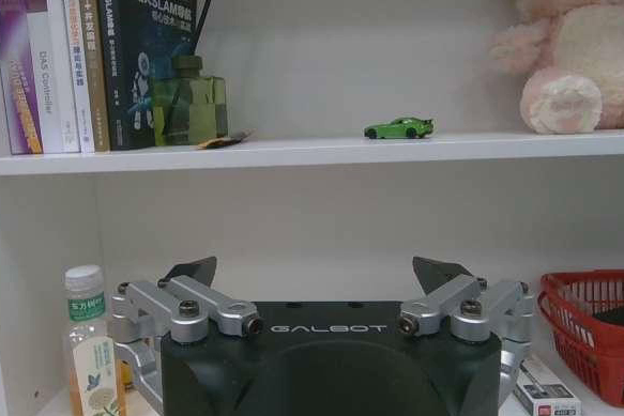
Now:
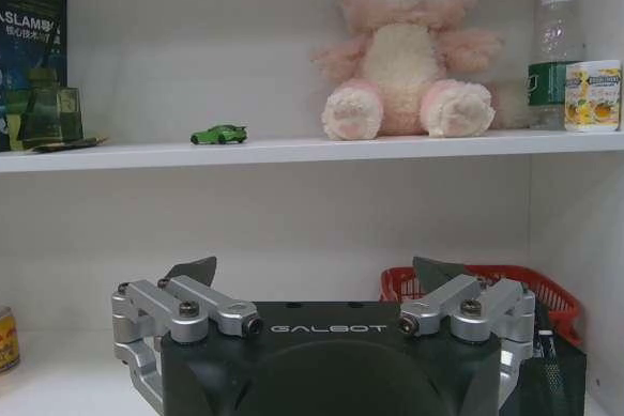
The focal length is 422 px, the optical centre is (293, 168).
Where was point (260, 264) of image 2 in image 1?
[399, 269]
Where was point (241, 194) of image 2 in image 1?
[381, 193]
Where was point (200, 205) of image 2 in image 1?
[336, 206]
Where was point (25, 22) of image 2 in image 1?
[165, 7]
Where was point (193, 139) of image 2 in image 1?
[369, 133]
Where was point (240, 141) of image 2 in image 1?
[426, 136]
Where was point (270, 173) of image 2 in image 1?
[414, 172]
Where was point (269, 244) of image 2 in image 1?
[409, 248]
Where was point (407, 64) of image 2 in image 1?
[613, 50]
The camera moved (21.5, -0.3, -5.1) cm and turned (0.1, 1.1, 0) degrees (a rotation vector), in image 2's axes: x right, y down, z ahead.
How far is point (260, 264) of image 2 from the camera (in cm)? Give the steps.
In image 1: (399, 269)
Lens distortion: small
Without the rotation = (399, 269) rotated by (-0.1, -1.1, 0) degrees = (390, 269)
Parallax in x = 390 - 260 = 130 px
Pixels from centre = 390 - 293 = 97 px
Depth = (focal length * move right - pixels from centre * move ahead) / parallax = (422 * 21.5 - 97 * (-5.1)) / 130 = (9073 - (-494.7)) / 130 = 9567.7 / 130 = 73.6 cm
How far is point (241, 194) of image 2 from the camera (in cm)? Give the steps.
In image 1: (381, 193)
Lens distortion: small
Without the rotation = (381, 193) rotated by (-0.1, -1.1, 0) degrees = (373, 194)
Parallax in x = 373 - 241 = 132 px
Pixels from centre = 373 - 293 = 80 px
Depth = (focal length * move right - pixels from centre * move ahead) / parallax = (422 * 21.5 - 80 * (-5.1)) / 132 = (9073 - (-408)) / 132 = 9481 / 132 = 71.8 cm
